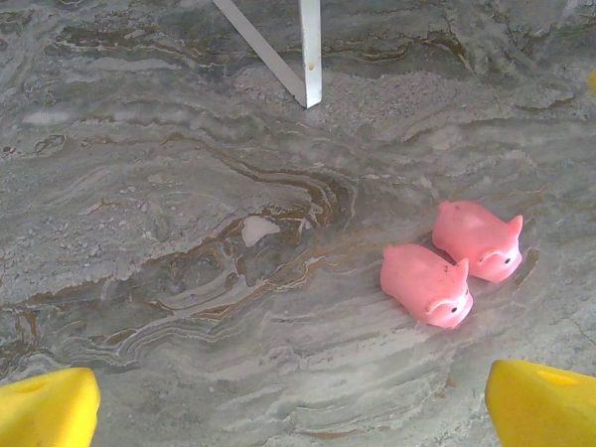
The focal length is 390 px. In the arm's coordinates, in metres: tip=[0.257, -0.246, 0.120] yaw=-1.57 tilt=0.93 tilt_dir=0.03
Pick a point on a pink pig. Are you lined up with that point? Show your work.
Pink pig: pixel (429, 287)
Spot straight below the gripper: (297, 413)
Error right in the picture ~ 0.063 m
Error up in the picture ~ 0.051 m
Picture right, in the arm's axes = (cos(yaw), sin(yaw)) = (cos(-1.57), sin(-1.57)) = (0.001, -1.000)
Picture up, in the arm's axes = (-sin(yaw), cos(yaw)) = (1.000, 0.001)
Move = error right * picture right + error up * picture up = 0.063 * (0.001, -1.000) + 0.051 * (1.000, 0.001) = (0.051, -0.063) m
Goal = tip + move = (0.257, -0.246) + (0.051, -0.063) = (0.308, -0.309) m
Distance to move = sqrt(0.051**2 + (-0.063)**2) = 0.081 m
Lined up (within 0.02 m)? 0.081 >= 0.02, so no
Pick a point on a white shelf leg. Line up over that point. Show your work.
White shelf leg: pixel (308, 93)
Spot straight below the gripper: (297, 413)
Error right in the picture ~ 0.010 m
Error up in the picture ~ 0.184 m
Picture right, in the arm's axes = (cos(yaw), sin(yaw)) = (cos(-1.57), sin(-1.57)) = (0.001, -1.000)
Picture up, in the arm's axes = (-sin(yaw), cos(yaw)) = (1.000, 0.001)
Move = error right * picture right + error up * picture up = 0.010 * (0.001, -1.000) + 0.184 * (1.000, 0.001) = (0.184, -0.010) m
Goal = tip + move = (0.257, -0.246) + (0.184, -0.010) = (0.441, -0.256) m
Distance to move = sqrt(0.184**2 + (-0.010)**2) = 0.184 m
Lined up before moving (within 0.02 m)? 0.184 >= 0.02, so no
